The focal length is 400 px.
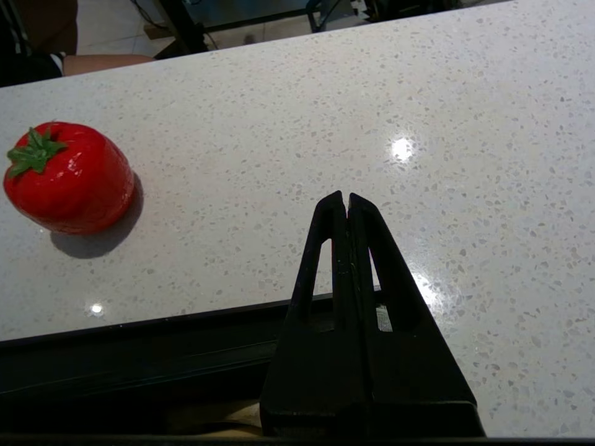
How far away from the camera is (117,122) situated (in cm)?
35.0

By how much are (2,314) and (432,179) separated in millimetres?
319

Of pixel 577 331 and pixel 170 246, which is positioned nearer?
pixel 577 331

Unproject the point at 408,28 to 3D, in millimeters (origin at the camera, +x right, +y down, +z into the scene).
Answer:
(88, -153, 314)

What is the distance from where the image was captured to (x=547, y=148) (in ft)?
0.811

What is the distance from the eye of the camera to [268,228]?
272 millimetres

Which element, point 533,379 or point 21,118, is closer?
point 533,379

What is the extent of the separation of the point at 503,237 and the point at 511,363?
0.233ft

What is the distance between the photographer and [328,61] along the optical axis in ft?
1.052

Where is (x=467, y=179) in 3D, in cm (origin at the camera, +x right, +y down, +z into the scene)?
(10.8, -2.8, 25.2)

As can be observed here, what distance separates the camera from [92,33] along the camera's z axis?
5.867 ft

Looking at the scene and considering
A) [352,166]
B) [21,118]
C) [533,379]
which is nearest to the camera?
[533,379]

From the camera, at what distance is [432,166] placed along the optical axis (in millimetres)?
261

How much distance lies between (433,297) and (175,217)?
0.185 m

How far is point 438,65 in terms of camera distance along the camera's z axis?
29.3 cm

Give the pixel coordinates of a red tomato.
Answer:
[68,177]

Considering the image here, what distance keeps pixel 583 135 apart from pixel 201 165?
26.0 centimetres

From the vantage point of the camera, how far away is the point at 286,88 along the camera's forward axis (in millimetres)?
320
